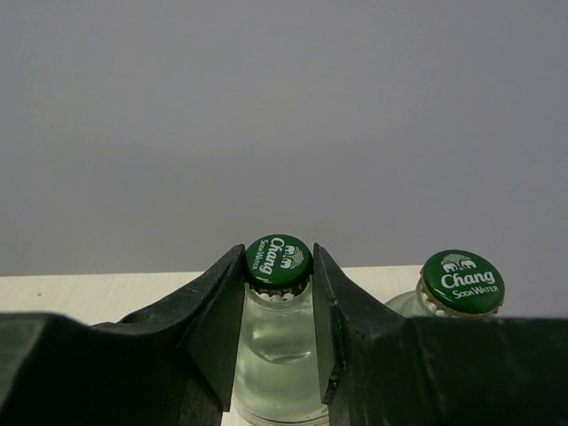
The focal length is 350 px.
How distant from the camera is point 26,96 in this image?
275mm

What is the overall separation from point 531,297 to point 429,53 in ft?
0.997

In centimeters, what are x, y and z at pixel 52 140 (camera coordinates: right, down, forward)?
(-20.4, -6.0, 29.6)

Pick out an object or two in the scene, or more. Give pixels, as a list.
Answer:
- clear glass bottle (275, 342)

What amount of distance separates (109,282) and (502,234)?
40.2cm

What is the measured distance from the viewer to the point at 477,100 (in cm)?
28.4

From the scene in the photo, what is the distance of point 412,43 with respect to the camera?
26.1cm

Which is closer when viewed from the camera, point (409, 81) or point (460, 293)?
point (460, 293)

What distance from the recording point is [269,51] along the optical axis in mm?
266

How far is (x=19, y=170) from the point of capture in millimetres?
311

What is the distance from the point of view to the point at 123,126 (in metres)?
0.292

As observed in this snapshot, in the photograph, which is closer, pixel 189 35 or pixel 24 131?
pixel 189 35

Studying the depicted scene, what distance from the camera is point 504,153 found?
31.1cm

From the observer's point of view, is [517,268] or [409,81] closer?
[409,81]

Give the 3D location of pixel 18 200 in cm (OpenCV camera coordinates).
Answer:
(-25.9, -1.0, 32.7)

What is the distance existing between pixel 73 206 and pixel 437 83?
13.59 inches

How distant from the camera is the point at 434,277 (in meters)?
0.127
